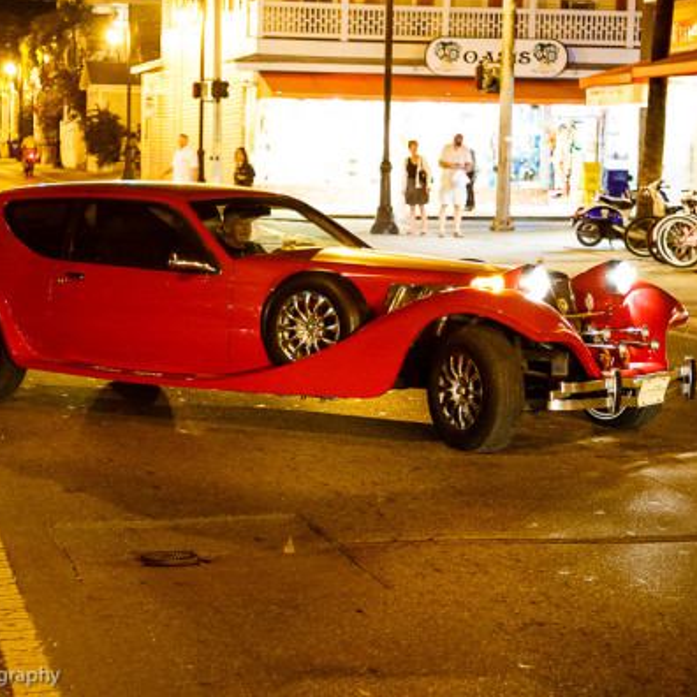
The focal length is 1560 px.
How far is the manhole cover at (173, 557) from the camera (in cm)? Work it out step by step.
Endpoints: (136, 559), (201, 558)
True size ≈ 27.8 cm
Size in pixels = √((201 - 136)² + (559 - 558)²) = 65 px
Distance = focal length · true size / size in pixels = 1560 · 27.8 / 65 = 667.2 cm
